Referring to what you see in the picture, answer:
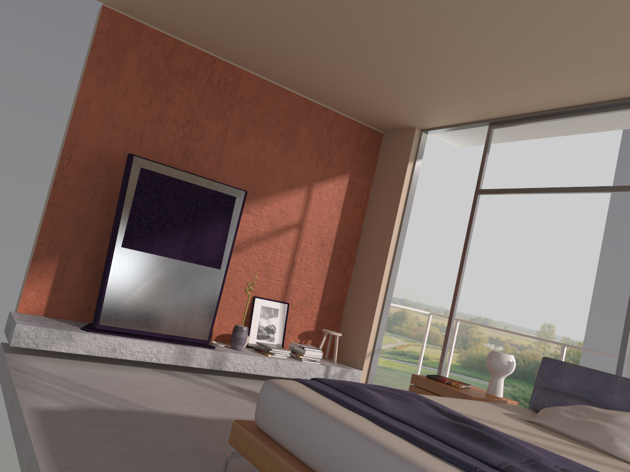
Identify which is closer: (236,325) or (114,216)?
(114,216)

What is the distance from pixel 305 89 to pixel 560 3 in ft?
10.0

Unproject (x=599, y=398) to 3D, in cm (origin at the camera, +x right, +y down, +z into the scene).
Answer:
(191, 109, 367)

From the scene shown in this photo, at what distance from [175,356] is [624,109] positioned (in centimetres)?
441

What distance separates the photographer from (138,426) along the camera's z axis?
11.0 feet

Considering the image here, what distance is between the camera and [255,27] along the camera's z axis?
478 centimetres

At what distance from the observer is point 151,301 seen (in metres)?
4.91

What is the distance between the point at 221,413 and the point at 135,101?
9.94 feet

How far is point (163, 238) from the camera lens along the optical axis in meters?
4.98

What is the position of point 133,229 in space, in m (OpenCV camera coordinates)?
(-1.61, -0.06, 4.83)

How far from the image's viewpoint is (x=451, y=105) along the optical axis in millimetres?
5496

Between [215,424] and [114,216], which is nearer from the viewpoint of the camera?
[215,424]

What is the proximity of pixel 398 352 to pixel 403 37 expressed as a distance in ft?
64.3

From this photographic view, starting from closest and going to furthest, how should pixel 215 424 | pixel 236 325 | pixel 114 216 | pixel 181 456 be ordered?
pixel 181 456 < pixel 215 424 < pixel 114 216 < pixel 236 325

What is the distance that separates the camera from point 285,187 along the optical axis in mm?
6155

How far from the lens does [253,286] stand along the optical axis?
599 centimetres

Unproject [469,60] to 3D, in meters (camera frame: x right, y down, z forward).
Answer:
(1.27, -1.44, 4.46)

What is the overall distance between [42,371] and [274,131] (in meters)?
3.32

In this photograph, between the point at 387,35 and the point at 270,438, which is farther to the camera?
the point at 387,35

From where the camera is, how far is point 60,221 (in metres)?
4.90

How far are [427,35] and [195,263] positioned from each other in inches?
113

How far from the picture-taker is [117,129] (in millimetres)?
5128

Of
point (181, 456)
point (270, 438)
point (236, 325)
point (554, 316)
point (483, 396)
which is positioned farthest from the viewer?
point (554, 316)
